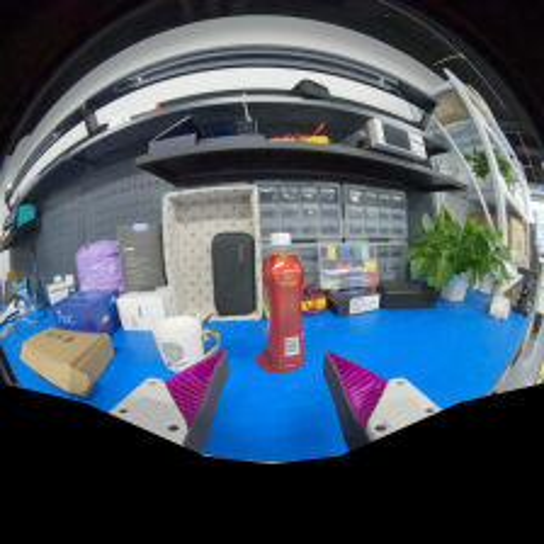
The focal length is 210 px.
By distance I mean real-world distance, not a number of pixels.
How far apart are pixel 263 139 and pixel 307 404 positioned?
65.3 centimetres

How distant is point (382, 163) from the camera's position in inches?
20.43

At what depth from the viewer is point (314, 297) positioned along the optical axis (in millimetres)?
589

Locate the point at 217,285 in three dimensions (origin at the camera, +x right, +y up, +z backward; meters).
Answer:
(-0.146, -0.038, -0.539)

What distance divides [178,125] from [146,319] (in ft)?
1.818

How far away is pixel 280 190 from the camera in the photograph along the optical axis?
60.7cm

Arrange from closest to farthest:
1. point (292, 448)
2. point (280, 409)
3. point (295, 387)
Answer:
1. point (292, 448)
2. point (280, 409)
3. point (295, 387)

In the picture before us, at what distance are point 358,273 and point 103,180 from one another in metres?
1.127

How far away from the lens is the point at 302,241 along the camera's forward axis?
0.648 m

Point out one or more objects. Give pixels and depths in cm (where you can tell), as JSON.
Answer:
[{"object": "microwave", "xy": [394, 137], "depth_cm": 43.0}, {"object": "potted plant", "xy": [457, 251]}, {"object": "cardboard box", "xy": [66, 360]}, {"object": "white mug", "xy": [183, 341], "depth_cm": 29.5}, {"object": "blue table", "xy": [414, 365], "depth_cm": 28.6}, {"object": "red bottle", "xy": [285, 312], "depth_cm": 32.3}]

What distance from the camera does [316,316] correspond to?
0.566 meters

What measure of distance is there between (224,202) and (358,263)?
44.0cm

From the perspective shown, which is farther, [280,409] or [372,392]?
[280,409]

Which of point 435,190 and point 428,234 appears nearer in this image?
point 428,234

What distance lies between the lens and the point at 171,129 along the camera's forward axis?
1.514 feet

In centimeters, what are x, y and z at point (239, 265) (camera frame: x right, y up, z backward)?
(-8.7, 1.3, -53.7)

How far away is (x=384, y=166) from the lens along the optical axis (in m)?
0.539

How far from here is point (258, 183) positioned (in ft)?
1.950
